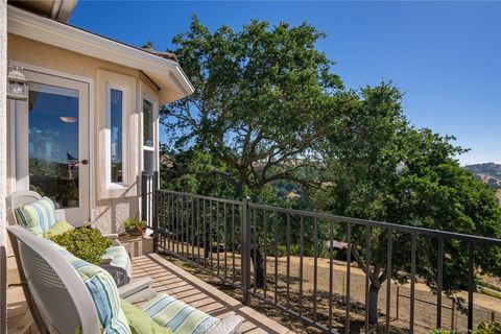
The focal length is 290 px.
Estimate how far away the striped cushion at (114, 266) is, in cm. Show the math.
Endpoints: (118, 245), (118, 287)
Real size ≈ 37.1 cm
Size in pixels = 287 - 245 = 42 px
Depth = focal length × real size / size in pixels = 290 × 37.1 / 42 = 256.2 cm
